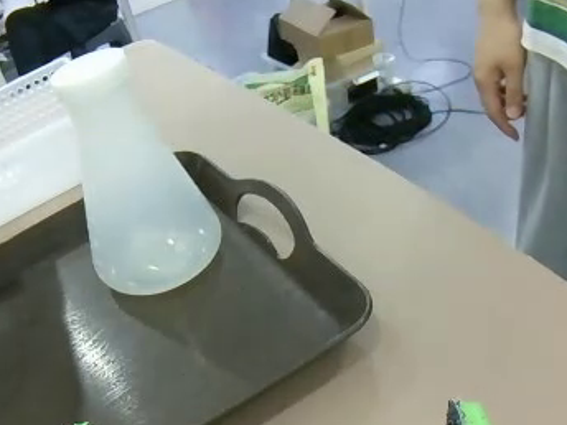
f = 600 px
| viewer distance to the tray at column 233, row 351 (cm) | 38 |
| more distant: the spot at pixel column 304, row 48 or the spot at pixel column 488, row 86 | spot at pixel column 304, row 48 |
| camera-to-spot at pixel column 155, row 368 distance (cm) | 38 |
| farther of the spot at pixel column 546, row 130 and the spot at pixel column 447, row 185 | spot at pixel column 447, row 185 |
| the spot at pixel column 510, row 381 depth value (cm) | 33 |
